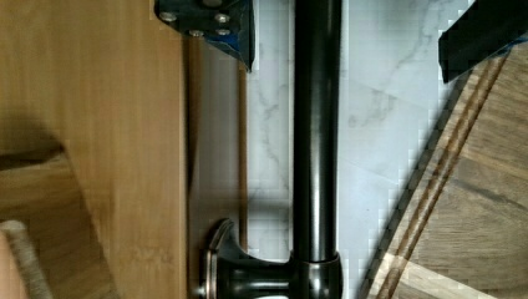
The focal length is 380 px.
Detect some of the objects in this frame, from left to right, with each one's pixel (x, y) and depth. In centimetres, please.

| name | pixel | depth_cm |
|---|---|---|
| wooden cutting board | [103, 81] | 13.9 |
| black metal handle | [313, 270] | 18.1 |
| wooden cutting board | [461, 228] | 23.8 |

